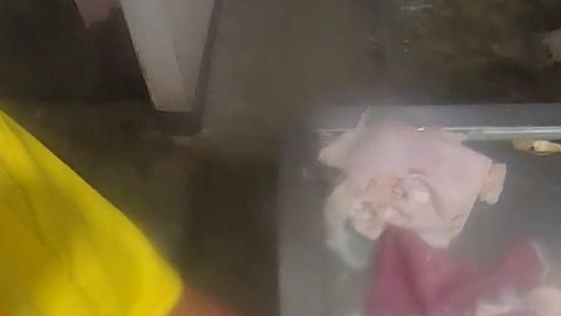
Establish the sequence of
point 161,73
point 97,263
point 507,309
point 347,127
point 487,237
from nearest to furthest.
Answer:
point 97,263 → point 507,309 → point 487,237 → point 347,127 → point 161,73

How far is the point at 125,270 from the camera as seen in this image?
0.342 meters

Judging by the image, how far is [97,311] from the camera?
12.43 inches

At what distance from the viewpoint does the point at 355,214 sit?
0.639 meters

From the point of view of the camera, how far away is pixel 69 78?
6.185ft

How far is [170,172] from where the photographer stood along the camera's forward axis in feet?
5.787

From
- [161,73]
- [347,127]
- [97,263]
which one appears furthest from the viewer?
[161,73]

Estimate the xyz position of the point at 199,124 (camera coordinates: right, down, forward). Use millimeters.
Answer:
(-302, -126, 1722)

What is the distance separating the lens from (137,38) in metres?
1.433

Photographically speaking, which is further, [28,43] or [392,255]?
[28,43]

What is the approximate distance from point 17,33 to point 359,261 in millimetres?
1799

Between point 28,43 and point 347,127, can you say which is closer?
point 347,127

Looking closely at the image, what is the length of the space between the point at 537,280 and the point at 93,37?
62.82 inches

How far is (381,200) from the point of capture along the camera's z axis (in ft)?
2.108

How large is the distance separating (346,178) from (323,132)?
0.094m

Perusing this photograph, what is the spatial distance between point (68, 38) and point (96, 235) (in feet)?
5.413

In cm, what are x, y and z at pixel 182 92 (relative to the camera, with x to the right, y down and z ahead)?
(-33.5, -22.2, 158.4)

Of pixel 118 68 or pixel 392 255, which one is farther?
pixel 118 68

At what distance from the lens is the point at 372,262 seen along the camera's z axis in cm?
59.2

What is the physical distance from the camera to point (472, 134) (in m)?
0.718

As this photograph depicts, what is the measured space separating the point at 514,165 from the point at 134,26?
3.739 feet

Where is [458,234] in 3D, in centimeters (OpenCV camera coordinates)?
(23.7, 10.1, 61.6)

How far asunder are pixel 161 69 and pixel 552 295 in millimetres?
1266
